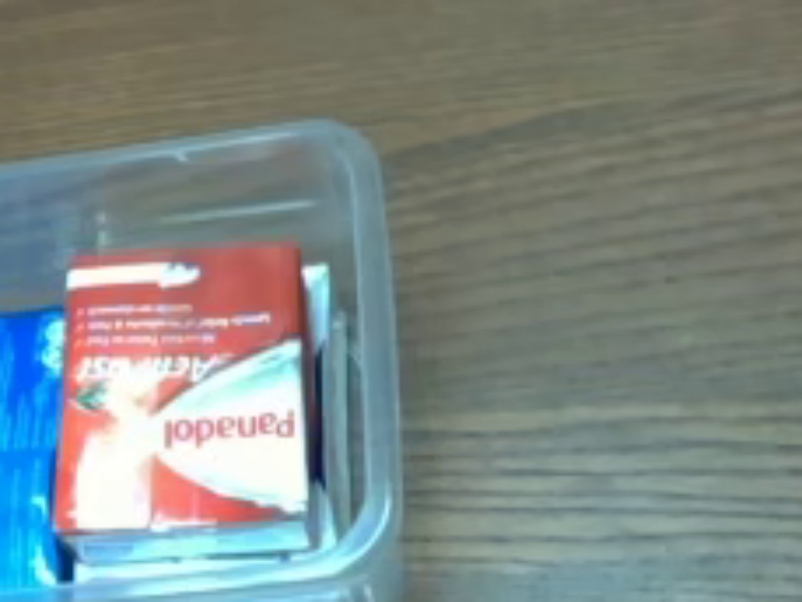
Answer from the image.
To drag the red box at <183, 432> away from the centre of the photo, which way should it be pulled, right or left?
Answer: left
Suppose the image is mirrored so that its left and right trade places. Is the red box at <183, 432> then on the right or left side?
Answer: right
